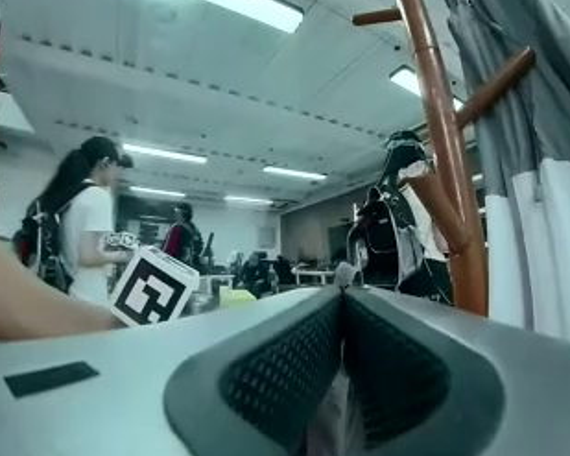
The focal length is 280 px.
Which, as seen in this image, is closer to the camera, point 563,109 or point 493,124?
point 563,109

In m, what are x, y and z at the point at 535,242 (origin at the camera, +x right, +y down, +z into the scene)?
(0.179, 0.024, 0.160)

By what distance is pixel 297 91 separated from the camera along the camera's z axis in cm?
288.2

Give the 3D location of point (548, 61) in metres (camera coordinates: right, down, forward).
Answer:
(0.207, -0.118, 0.130)

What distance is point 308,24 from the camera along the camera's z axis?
186.3 centimetres

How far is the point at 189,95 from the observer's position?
9.507 ft

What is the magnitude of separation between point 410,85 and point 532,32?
236.8cm

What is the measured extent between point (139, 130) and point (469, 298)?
15.184 feet

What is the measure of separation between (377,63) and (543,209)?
2727 millimetres

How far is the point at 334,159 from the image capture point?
4.575 m

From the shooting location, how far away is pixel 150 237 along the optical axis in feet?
17.159

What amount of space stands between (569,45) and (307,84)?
296.0 cm

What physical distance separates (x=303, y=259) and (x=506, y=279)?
510.2 cm

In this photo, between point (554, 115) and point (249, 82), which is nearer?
point (554, 115)

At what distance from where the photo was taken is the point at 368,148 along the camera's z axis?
4.174 meters

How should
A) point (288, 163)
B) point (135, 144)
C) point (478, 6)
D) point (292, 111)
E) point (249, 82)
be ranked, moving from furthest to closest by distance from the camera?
1. point (288, 163)
2. point (135, 144)
3. point (292, 111)
4. point (249, 82)
5. point (478, 6)

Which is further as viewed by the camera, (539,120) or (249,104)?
(249,104)

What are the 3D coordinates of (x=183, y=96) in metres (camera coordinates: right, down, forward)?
(-1.214, -1.408, 2.938)

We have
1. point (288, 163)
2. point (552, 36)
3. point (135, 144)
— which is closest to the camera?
point (552, 36)

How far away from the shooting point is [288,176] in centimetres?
486.7

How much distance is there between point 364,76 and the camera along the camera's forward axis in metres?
2.498

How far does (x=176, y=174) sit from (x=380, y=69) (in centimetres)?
398.5

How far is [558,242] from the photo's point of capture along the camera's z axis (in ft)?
0.469
